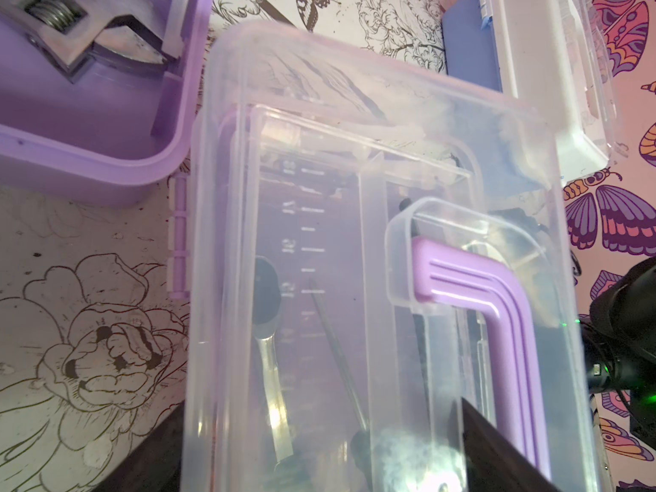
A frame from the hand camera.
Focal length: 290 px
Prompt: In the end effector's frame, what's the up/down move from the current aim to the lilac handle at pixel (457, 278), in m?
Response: Up by 0.04 m

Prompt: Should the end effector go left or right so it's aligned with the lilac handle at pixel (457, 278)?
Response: Right

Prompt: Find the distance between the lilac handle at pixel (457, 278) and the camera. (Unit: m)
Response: 0.09 m

